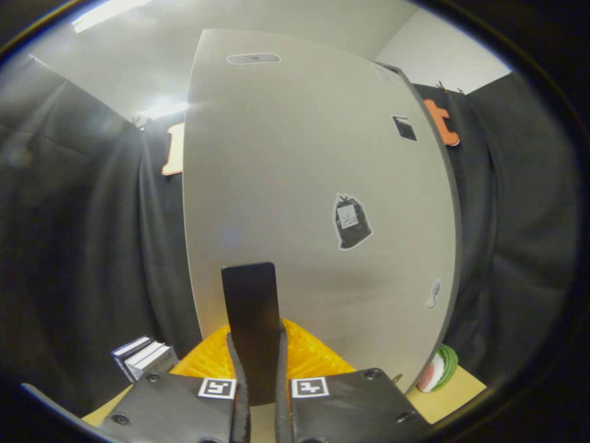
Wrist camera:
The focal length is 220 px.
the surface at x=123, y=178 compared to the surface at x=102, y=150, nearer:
the surface at x=102, y=150
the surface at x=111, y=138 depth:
64.3cm
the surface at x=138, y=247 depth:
74.3cm
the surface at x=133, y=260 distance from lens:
69.6cm
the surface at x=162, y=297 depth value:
74.0cm
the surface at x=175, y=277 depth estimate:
77.5cm
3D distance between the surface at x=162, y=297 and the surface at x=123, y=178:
62.5cm
